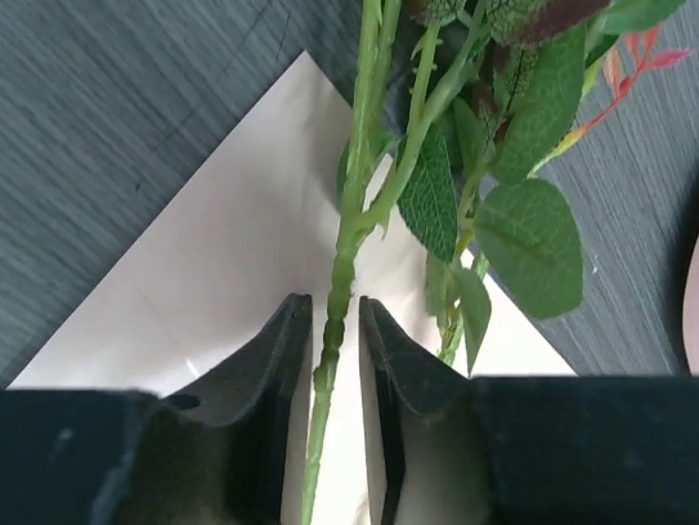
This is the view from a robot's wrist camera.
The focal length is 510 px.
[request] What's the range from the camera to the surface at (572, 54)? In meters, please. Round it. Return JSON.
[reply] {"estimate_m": 0.12}
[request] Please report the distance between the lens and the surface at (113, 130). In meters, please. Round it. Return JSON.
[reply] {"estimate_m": 0.12}
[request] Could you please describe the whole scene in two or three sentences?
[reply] Two dark gripper fingers reach in from the bottom of the view, on either side of a green plant stem. The stem and other leafy sprigs lie over a white sheet on a dark grey, streaked surface. A small part of a pale pink object shows at the right edge.
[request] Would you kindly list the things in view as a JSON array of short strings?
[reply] ["dark gripper fingers", "green stems", "green leaves", "reddish sprig", "white sheet", "dark grey streaked surface", "pale pink object at the right edge"]
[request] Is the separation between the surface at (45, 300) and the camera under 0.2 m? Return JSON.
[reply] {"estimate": true}
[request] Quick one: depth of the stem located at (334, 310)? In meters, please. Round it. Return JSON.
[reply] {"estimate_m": 0.14}
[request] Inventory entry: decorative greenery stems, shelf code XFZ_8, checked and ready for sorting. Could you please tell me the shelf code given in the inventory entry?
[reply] XFZ_8
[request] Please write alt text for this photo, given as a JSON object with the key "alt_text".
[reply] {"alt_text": "A two-fingered dark gripper positioned around a green stem, with leafy sprigs over a white sheet on a grey surface."}
